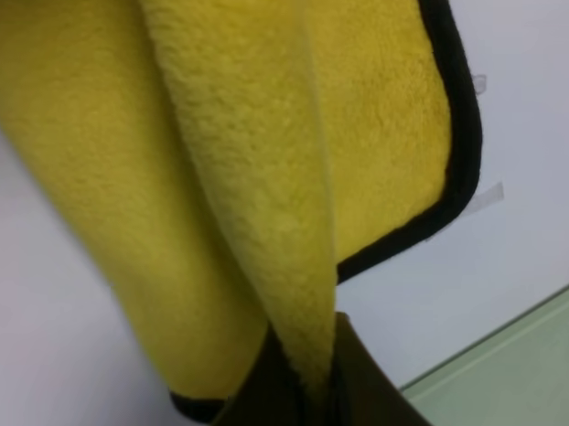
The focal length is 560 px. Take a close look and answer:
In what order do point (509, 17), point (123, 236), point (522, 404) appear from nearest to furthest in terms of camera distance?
point (123, 236) → point (509, 17) → point (522, 404)

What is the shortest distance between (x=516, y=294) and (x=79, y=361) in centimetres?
19.3

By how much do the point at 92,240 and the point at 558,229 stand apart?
0.203 meters

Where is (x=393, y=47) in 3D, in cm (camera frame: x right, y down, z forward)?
(3.8, -5.8, 19.6)

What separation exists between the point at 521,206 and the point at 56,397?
207 millimetres

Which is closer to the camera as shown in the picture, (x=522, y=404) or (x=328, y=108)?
(x=328, y=108)

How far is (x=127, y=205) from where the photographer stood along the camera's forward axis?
0.171m

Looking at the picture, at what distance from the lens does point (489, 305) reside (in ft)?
0.850

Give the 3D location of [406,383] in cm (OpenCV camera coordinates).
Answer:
(5.6, 7.8, 25.6)

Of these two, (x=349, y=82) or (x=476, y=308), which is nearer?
(x=349, y=82)

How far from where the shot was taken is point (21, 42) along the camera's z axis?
0.155 m

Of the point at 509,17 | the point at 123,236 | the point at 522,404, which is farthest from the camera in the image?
the point at 522,404

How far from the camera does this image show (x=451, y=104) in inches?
8.17

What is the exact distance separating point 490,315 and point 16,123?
21.2cm

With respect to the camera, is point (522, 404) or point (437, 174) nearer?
point (437, 174)

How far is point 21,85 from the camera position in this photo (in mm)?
158

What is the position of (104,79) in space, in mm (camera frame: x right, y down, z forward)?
(-52, -38, 161)

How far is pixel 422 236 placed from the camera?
0.221 meters

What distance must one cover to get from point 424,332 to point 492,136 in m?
0.091

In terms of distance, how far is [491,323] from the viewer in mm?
262

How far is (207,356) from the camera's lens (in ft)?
0.641

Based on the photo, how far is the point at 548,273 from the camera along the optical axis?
264 mm

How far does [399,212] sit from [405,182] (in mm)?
12
